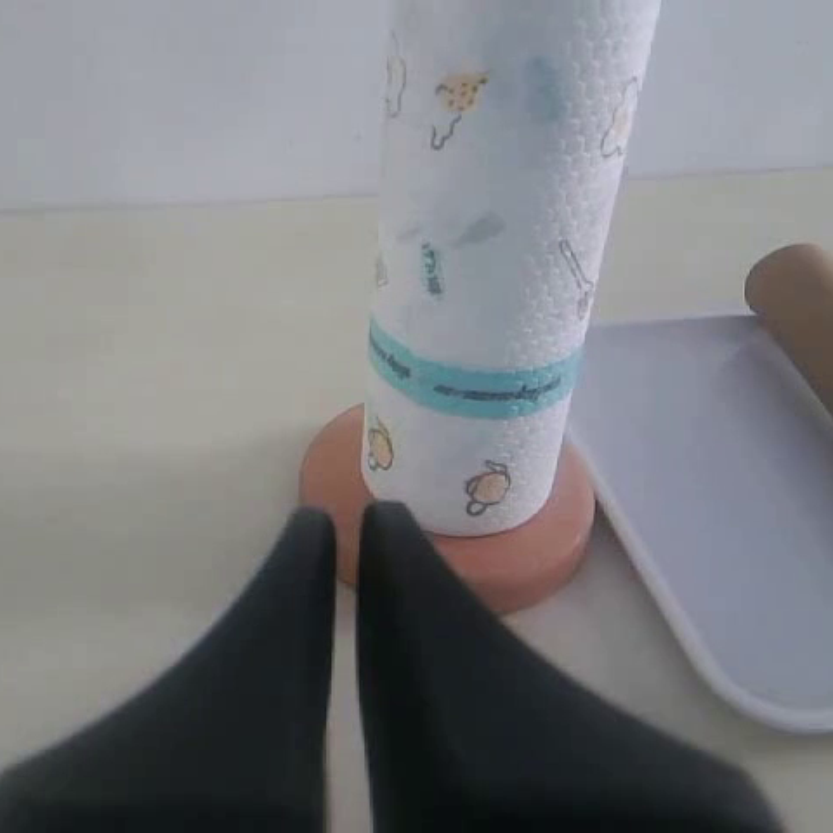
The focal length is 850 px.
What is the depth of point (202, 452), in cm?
42.4
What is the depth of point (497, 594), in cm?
33.9
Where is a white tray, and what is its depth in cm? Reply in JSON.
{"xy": [760, 533], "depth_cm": 38.1}
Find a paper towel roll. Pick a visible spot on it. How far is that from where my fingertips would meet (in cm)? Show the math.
Where the fingertips would meet: pixel (359, 605), depth: about 12.0 cm
Paper towel roll: pixel (511, 96), depth: about 22.7 cm
Ahead = object depth - fingertip depth = 22.7 - 12.0 = 10.7 cm
Right of the fingertips: about 4.2 cm
Down from the fingertips: about -10.6 cm
Straight-line distance = sqrt(ahead^2 + right^2 + down^2) = sqrt(10.7^2 + 4.2^2 + (-10.6)^2) = 15.6 cm
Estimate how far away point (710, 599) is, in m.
0.35
